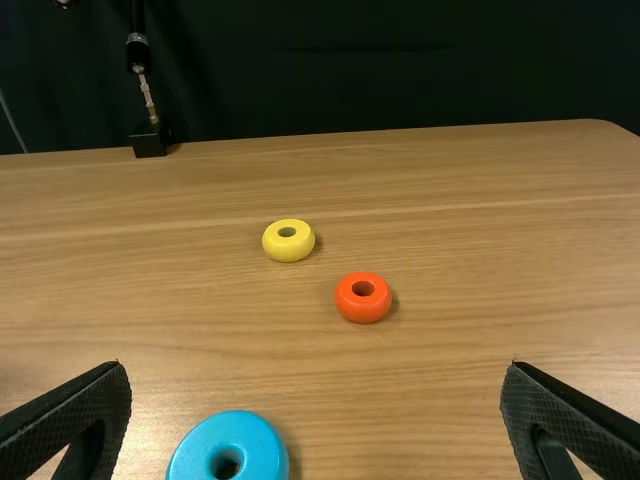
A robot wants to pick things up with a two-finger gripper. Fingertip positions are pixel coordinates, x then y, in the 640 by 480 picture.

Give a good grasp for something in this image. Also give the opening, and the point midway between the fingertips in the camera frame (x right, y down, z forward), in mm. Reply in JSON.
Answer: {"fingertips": [[251, 251], [326, 242]], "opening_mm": 70, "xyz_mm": [-23, 5, 366]}

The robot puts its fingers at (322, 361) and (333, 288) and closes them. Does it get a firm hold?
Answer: No

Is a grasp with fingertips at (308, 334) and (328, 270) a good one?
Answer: No

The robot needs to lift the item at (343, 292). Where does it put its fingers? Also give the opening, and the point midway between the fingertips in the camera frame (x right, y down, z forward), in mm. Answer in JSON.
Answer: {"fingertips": [[322, 302], [404, 306]], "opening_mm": 64, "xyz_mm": [38, 49, 302]}

